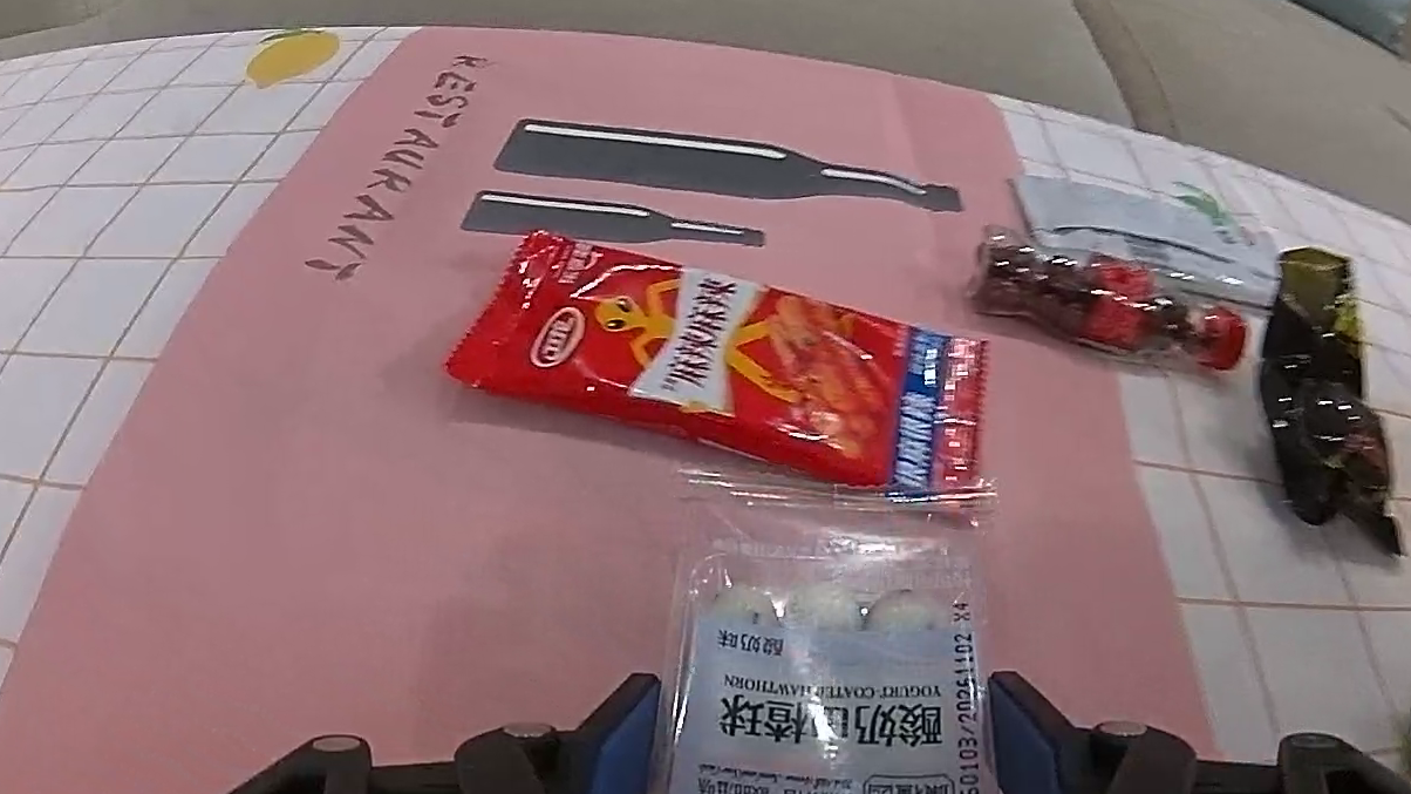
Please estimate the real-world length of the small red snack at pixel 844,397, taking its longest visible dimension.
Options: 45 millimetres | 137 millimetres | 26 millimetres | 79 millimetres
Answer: 137 millimetres
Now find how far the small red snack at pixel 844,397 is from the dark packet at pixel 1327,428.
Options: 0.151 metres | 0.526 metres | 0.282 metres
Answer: 0.151 metres
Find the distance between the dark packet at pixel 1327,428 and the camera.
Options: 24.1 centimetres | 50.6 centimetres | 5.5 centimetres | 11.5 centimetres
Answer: 24.1 centimetres
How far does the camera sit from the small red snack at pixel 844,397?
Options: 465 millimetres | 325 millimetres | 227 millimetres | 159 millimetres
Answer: 227 millimetres
